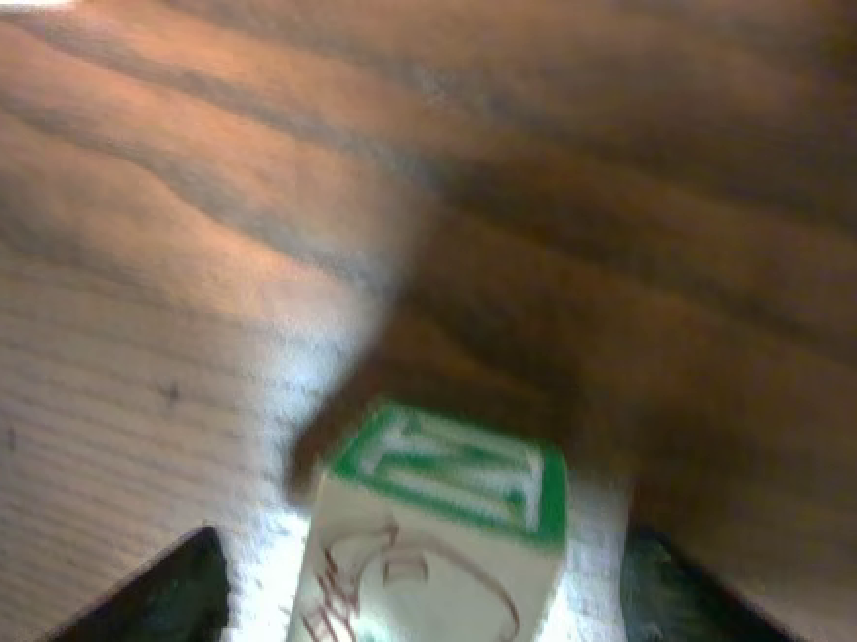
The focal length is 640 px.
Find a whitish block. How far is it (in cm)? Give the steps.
Pixel: (441, 515)
Edges: (309, 537), (549, 593)
Apparent size = √((549 - 309)² + (593 - 537)²) = 246 px
Actual size ≈ 2.9 cm
Depth = focal length × actual size / apparent size = 640 × 2.9 / 246 = 7.5 cm
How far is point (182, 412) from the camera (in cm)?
11.0
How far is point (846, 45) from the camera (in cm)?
7.8
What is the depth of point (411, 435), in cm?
9.0
